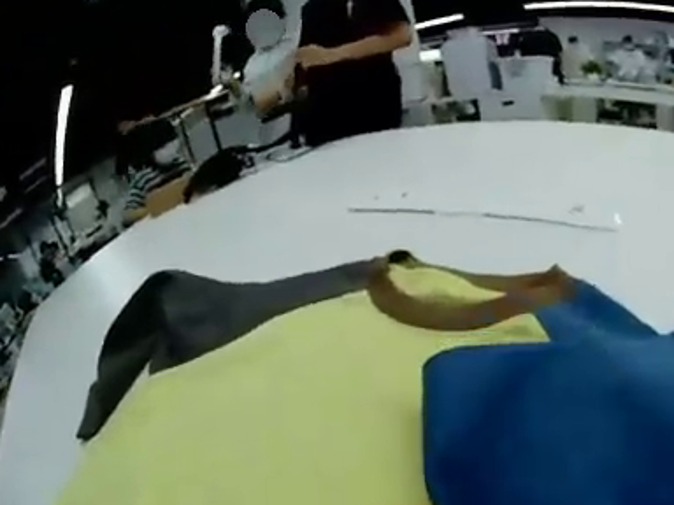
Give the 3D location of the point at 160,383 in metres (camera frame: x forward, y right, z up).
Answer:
(0.257, -0.143, -0.089)

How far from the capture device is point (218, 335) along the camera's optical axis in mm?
278

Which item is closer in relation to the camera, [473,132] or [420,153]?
[420,153]

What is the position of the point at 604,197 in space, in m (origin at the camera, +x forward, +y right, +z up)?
(0.301, 0.256, 0.071)

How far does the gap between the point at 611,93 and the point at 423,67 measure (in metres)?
1.218

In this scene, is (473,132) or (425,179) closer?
(425,179)

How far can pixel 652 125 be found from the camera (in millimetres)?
3068

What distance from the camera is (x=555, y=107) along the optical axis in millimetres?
1968

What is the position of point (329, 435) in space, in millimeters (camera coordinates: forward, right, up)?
(156, -7, -82)

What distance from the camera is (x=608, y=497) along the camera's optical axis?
75 mm

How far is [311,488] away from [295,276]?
214 millimetres

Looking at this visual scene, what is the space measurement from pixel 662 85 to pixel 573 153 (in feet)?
17.564

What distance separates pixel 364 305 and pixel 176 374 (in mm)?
154

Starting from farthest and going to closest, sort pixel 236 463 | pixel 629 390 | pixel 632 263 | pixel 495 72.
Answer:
pixel 495 72
pixel 632 263
pixel 236 463
pixel 629 390

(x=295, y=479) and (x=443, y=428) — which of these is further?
(x=295, y=479)

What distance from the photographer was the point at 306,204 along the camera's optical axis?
0.556 meters

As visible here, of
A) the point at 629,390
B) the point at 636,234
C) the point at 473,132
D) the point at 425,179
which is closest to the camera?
the point at 629,390

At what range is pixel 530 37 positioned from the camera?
11.441 feet

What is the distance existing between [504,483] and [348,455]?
7.0 cm

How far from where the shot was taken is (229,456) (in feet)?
0.547

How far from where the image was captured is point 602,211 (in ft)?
0.904

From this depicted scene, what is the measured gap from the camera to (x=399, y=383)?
0.169 metres
